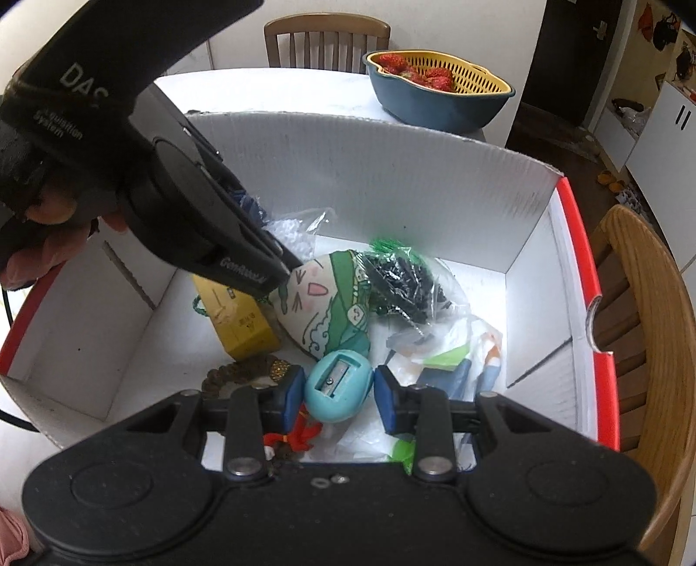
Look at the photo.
If I'm looking through this camera, how far away is the white box at x=392, y=183 (m)? Digits only. Answer: 0.210
Who is nearer to the camera, the surface at x=533, y=140 or the teal sharpener at x=338, y=391? Answer: teal sharpener at x=338, y=391
I'm wondering how far the teal sharpener at x=338, y=391 is from the surface at x=492, y=231. (Unit: m) Digits only. Answer: 0.165
Under 0.07 metres from the camera, the surface at x=92, y=418? Return a boolean. Answer: false
Does the surface at x=443, y=168 appear closer to the camera than the surface at x=492, y=231 in this picture? Return a boolean. Answer: true
